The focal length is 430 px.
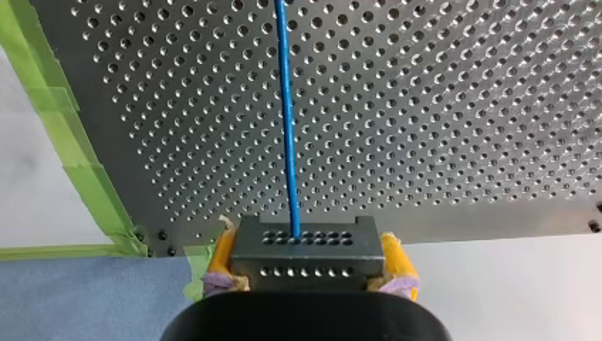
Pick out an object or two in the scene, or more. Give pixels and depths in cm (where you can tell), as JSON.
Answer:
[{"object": "cable", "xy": [286, 121]}, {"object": "grey connector block", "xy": [298, 245], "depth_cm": 11.7}]

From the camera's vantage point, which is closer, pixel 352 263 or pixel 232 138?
pixel 352 263

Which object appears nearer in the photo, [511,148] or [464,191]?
[511,148]

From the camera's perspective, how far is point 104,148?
43.3 cm

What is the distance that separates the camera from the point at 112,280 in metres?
0.630

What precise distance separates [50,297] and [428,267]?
553mm

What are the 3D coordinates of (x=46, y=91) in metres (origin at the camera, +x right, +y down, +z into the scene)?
(-0.234, -0.083, 0.391)

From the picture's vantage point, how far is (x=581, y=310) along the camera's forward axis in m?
0.787

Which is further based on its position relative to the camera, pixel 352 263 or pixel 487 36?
pixel 487 36

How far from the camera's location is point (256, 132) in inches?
16.29

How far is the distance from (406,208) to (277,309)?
1.358ft

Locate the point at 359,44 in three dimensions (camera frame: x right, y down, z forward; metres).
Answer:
(0.047, -0.113, 0.353)

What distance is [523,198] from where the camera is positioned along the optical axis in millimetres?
462

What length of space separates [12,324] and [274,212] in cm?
47.5

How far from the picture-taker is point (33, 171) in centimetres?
45.9

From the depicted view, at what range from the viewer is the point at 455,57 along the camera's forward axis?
1.175ft

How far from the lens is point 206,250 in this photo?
0.536 m

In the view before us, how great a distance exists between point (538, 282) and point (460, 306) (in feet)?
0.441
